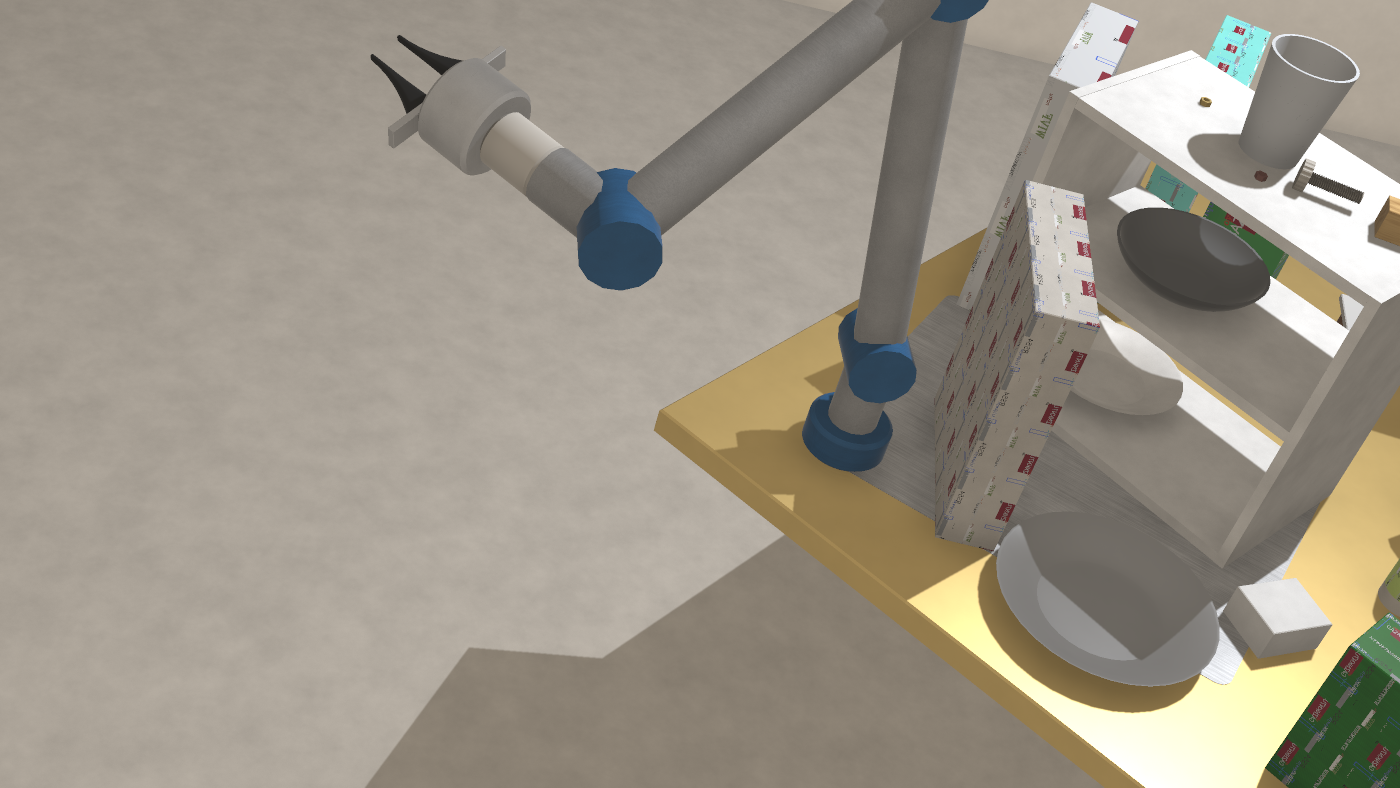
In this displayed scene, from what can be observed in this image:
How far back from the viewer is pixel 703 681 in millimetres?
2489

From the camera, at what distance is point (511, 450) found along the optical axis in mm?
2758

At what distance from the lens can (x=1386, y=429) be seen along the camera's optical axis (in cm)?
189.4

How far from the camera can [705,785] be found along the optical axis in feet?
7.72

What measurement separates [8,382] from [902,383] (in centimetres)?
159.7

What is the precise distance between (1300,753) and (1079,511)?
321 millimetres

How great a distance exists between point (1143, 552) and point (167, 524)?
4.731 feet

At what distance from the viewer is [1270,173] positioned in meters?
1.58

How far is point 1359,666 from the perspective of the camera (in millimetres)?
1376

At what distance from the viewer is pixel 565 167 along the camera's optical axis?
1278mm

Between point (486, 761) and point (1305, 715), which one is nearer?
point (1305, 715)

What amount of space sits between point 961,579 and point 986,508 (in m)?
0.07

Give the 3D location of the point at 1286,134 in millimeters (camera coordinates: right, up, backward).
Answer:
(520, 230, -1567)

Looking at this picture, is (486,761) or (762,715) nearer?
(486,761)

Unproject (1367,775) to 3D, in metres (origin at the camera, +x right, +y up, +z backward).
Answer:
(0.530, -0.303, -1.403)

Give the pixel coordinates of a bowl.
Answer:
[1191,260]

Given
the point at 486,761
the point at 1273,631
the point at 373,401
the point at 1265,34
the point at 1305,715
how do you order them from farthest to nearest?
the point at 373,401 > the point at 486,761 > the point at 1265,34 > the point at 1273,631 > the point at 1305,715

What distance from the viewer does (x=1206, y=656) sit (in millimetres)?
1528
